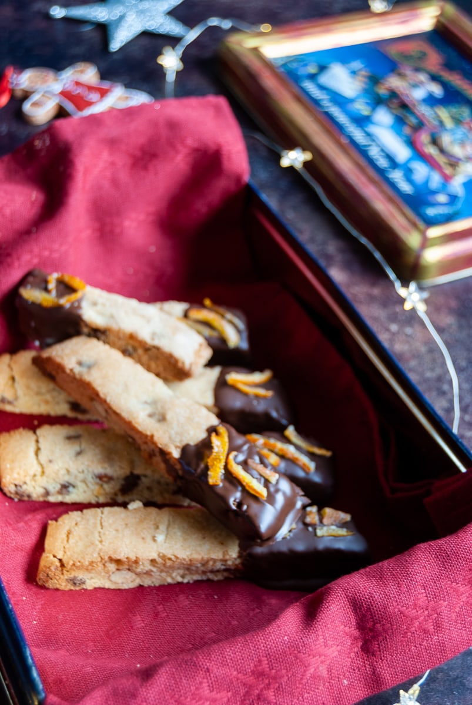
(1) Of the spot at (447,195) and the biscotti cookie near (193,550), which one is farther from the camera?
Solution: spot at (447,195)
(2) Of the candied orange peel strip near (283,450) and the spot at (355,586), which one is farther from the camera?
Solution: candied orange peel strip near (283,450)
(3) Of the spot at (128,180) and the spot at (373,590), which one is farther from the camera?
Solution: spot at (128,180)
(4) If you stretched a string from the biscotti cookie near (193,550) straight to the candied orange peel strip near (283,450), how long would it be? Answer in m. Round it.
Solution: 0.05
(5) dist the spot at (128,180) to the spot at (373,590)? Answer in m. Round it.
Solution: 0.19
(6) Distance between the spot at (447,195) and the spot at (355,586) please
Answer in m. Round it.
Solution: 0.21
